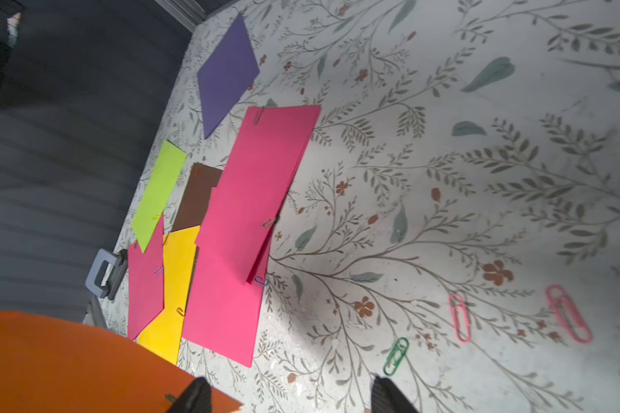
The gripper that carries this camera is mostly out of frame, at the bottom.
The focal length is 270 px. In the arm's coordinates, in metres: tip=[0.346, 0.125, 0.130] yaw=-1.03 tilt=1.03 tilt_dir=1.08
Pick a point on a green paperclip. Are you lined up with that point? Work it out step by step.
Green paperclip: pixel (399, 350)
Where the gripper would land, going straight down: (413, 374)
Error right in the picture ~ -0.007 m
Error up in the picture ~ 0.014 m
Picture right, in the arm's axes = (cos(yaw), sin(yaw)) = (cos(-1.03), sin(-1.03)) = (0.515, -0.857)
Picture up, in the arm's axes = (-sin(yaw), cos(yaw)) = (0.857, 0.515)
Move = error right * picture right + error up * picture up = -0.007 * (0.515, -0.857) + 0.014 * (0.857, 0.515) = (0.008, 0.013) m
Goal = tip + move = (0.346, 0.125) + (0.008, 0.013) = (0.354, 0.138) m
Length of the move = sqrt(0.008**2 + 0.013**2) = 0.015 m
Lined up (within 0.02 m)? 0.015 < 0.02, so yes
